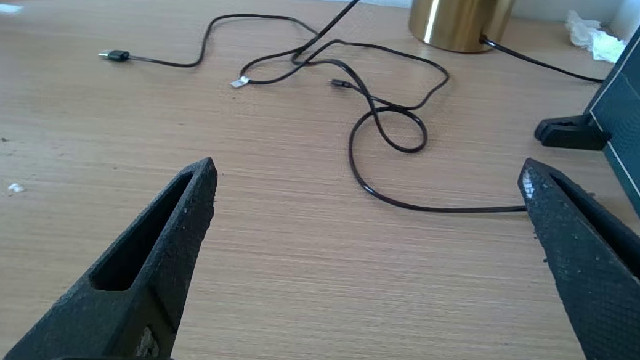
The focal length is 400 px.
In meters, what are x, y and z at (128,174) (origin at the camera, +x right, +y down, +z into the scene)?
(-0.157, -0.005, 0.331)

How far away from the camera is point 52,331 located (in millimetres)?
66

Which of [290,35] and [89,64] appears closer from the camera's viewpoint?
[89,64]

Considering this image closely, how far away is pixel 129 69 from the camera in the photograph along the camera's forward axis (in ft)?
1.418

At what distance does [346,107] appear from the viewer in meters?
0.401

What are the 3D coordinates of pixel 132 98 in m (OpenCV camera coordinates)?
(-0.185, -0.080, 0.400)

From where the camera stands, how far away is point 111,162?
0.340 metres

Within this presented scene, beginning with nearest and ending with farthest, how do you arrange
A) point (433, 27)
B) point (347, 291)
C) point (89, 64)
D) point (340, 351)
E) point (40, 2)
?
point (340, 351)
point (347, 291)
point (89, 64)
point (433, 27)
point (40, 2)

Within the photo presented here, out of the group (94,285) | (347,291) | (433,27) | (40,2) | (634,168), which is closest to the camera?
(94,285)

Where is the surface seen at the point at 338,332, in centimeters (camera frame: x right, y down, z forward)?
(1.2, 9.5, 24.6)

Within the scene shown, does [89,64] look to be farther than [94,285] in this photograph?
Yes

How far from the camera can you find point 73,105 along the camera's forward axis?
0.391 meters

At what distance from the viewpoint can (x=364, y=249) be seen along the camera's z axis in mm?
288

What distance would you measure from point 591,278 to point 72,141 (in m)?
0.392

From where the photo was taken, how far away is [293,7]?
1.804 ft

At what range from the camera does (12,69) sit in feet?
1.397

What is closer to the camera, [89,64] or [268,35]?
[89,64]

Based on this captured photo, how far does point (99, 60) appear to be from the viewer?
445mm

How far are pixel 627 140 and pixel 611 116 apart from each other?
0.124ft

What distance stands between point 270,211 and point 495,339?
0.181 m

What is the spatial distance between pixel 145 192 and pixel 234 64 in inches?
7.66

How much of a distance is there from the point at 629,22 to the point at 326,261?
0.545m

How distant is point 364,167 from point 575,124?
0.212 metres
